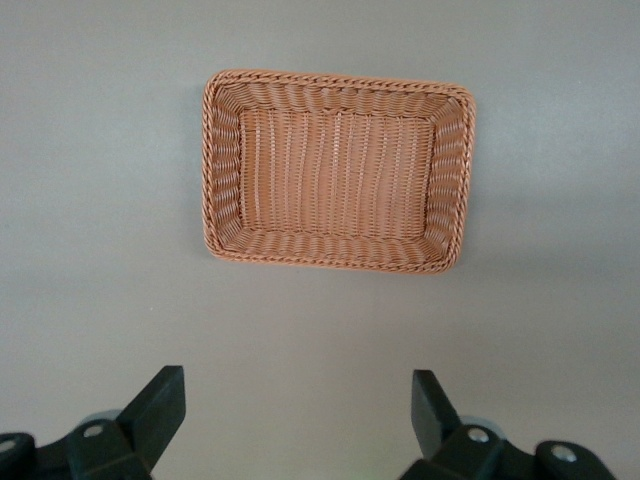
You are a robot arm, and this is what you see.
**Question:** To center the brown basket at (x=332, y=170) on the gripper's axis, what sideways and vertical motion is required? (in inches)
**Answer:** 0.9in right, 5.2in up

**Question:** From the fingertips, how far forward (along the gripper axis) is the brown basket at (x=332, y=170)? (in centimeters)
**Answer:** 40.5cm

